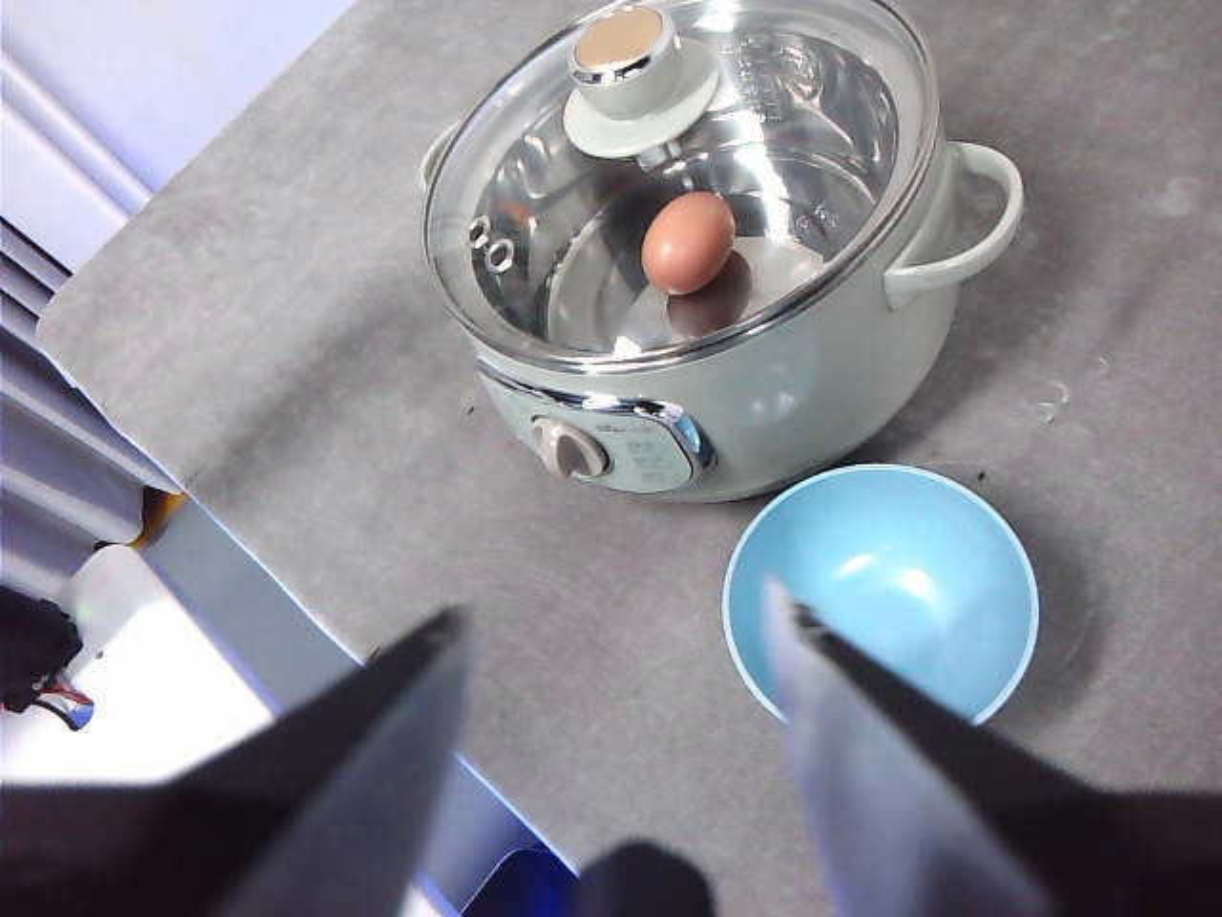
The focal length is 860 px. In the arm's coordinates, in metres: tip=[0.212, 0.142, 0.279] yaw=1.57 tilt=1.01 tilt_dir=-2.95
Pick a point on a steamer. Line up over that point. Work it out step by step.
Steamer: pixel (802, 381)
Going straight down, the gripper lands at: (813, 889)
Gap right in the picture ≈ 0.027 m
Gap up in the picture ≈ 0.167 m
Picture right, in the arm's axes = (cos(yaw), sin(yaw)) = (cos(1.57), sin(1.57)) = (0.001, 1.000)
Picture up, in the arm's axes = (-sin(yaw), cos(yaw)) = (-1.000, 0.001)
Move = gap right × picture right + gap up × picture up = 0.027 × (0.001, 1.000) + 0.167 × (-1.000, 0.001) = (-0.167, 0.027) m
New position = tip + move = (0.212, 0.142) + (-0.167, 0.027) = (0.045, 0.169) m
Length of the move = √((-0.167)² + 0.027²) = 0.169 m
Already lined up (within 0.02 m)? 0.169 ≥ 0.02, so no
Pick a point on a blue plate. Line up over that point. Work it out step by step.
Blue plate: pixel (883, 593)
Going straight down, the gripper lands at: (813, 889)
Gap right in the picture ≈ 0.046 m
Gap up in the picture ≈ 0.115 m
Picture right, in the arm's axes = (cos(yaw), sin(yaw)) = (cos(1.57), sin(1.57)) = (0.001, 1.000)
Picture up, in the arm's axes = (-sin(yaw), cos(yaw)) = (-1.000, 0.001)
Move = gap right × picture right + gap up × picture up = 0.046 × (0.001, 1.000) + 0.115 × (-1.000, 0.001) = (-0.115, 0.046) m
New position = tip + move = (0.212, 0.142) + (-0.115, 0.046) = (0.097, 0.188) m
Length of the move = √((-0.115)² + 0.046²) = 0.124 m
Already lined up (within 0.02 m)? 0.124 ≥ 0.02, so no
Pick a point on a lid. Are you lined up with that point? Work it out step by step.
Lid: pixel (802, 117)
Going straight down, the gripper lands at: (813, 889)
Gap right in the picture ≈ 0.045 m
Gap up in the picture ≈ 0.322 m
Picture right, in the arm's axes = (cos(yaw), sin(yaw)) = (cos(1.57), sin(1.57)) = (0.001, 1.000)
Picture up, in the arm's axes = (-sin(yaw), cos(yaw)) = (-1.000, 0.001)
Move = gap right × picture right + gap up × picture up = 0.045 × (0.001, 1.000) + 0.322 × (-1.000, 0.001) = (-0.322, 0.045) m
New position = tip + move = (0.212, 0.142) + (-0.322, 0.045) = (-0.110, 0.187) m
Length of the move = √((-0.322)² + 0.045²) = 0.325 m
Lined up (within 0.02 m)? 0.325 ≥ 0.02, so no
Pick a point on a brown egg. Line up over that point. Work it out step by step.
Brown egg: pixel (688, 239)
Going straight down, the gripper lands at: (813, 889)
Gap right in the picture ≈ -0.018 m
Gap up in the picture ≈ 0.276 m
Picture right, in the arm's axes = (cos(yaw), sin(yaw)) = (cos(1.57), sin(1.57)) = (0.001, 1.000)
Picture up, in the arm's axes = (-sin(yaw), cos(yaw)) = (-1.000, 0.001)
Move = gap right × picture right + gap up × picture up = -0.018 × (0.001, 1.000) + 0.276 × (-1.000, 0.001) = (-0.276, -0.018) m
New position = tip + move = (0.212, 0.142) + (-0.276, -0.018) = (-0.064, 0.124) m
Length of the move = √((-0.276)² + (-0.018)²) = 0.277 m
Already lined up (within 0.02 m)? 0.277 ≥ 0.02, so no
